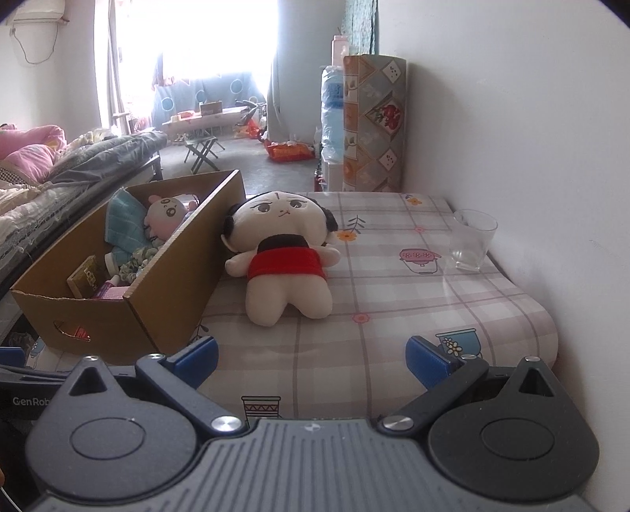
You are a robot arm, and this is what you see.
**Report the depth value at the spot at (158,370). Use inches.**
3.0 in.

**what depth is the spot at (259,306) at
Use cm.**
32.3 cm.

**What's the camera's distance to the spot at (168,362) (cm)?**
8.7 cm.

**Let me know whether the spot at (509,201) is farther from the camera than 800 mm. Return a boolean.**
False

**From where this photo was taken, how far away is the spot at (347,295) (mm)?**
376 mm.

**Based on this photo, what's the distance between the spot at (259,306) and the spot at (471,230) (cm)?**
30.2 cm.

